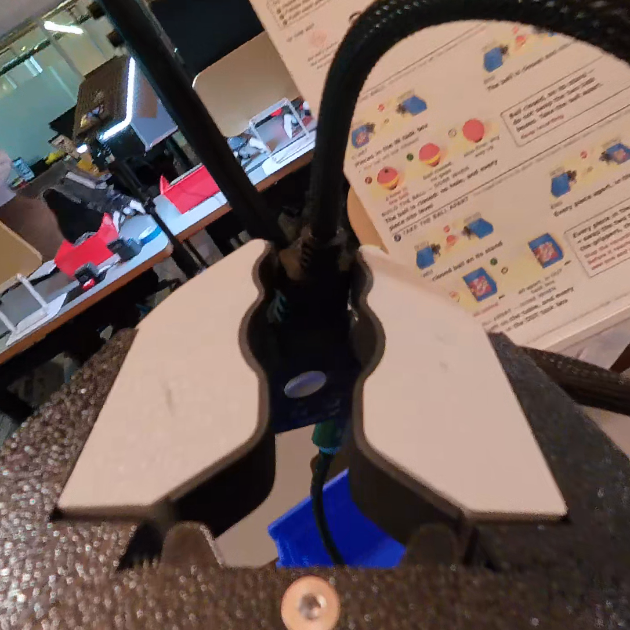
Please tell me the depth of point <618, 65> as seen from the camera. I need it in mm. Close to 391 mm.
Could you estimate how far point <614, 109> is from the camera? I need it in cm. Maybe 40 cm.
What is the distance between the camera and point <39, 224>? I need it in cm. 191 cm.
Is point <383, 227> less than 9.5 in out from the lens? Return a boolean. False
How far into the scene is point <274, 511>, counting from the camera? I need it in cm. It's roughly 57 cm from the lens.
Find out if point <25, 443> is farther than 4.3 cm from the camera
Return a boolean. True
